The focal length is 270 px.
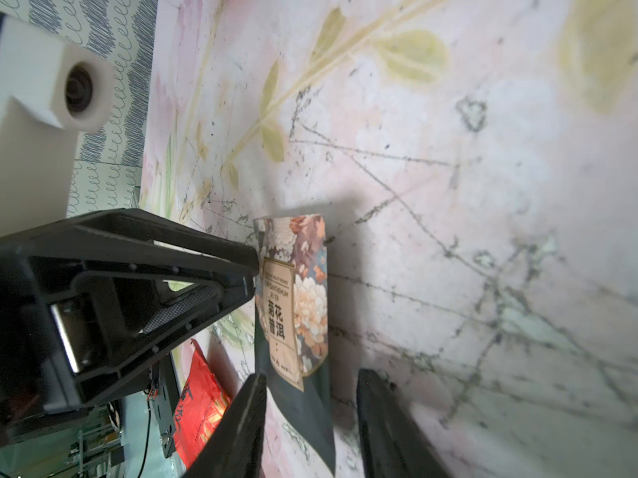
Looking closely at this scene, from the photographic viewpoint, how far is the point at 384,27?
3.52 inches

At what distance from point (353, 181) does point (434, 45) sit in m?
0.045

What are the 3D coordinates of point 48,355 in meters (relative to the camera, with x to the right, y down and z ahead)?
(-0.101, 0.040, 0.096)

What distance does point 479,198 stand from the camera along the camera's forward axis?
7.1 centimetres

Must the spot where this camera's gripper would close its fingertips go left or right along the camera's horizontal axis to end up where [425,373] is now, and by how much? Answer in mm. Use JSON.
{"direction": "right", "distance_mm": 35}

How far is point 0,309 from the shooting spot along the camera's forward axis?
0.302ft

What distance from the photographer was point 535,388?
6.4 cm

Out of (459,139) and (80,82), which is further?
(80,82)

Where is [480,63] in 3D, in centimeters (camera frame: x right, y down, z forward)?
(4.1, -4.2, 7.0)

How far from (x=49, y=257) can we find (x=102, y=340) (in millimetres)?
37

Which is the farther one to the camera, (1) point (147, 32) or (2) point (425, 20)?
(1) point (147, 32)

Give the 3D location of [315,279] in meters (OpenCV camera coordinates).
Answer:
(-0.002, 0.014, 0.099)

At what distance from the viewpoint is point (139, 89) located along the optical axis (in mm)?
406

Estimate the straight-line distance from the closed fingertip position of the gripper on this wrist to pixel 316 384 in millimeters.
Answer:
11

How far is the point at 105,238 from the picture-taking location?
0.100m

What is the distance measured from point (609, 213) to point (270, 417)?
0.527 feet

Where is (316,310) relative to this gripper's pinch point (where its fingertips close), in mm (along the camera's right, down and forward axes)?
(2, -24, 4)

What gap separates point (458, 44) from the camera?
7.3cm

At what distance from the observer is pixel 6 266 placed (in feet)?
0.291

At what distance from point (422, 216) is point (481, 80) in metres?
0.035

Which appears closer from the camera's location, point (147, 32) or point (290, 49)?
point (290, 49)

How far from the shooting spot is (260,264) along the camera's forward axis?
0.465 feet

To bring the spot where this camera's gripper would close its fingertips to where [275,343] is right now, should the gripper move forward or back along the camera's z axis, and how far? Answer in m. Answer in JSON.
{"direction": "forward", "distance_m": 0.029}

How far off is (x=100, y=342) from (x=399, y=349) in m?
0.118

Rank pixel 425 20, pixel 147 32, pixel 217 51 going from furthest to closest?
pixel 147 32 > pixel 217 51 > pixel 425 20

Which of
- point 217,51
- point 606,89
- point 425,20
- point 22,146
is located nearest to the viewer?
point 606,89
